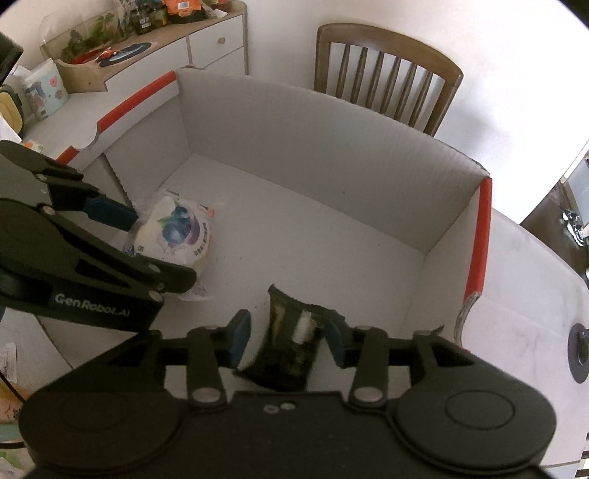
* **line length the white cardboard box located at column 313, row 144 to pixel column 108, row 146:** 7 in
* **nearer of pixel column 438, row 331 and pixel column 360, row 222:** pixel column 438, row 331
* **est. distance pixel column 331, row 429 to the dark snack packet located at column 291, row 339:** 5 in
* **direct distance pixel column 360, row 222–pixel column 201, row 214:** 5 in
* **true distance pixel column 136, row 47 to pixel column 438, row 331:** 32 in
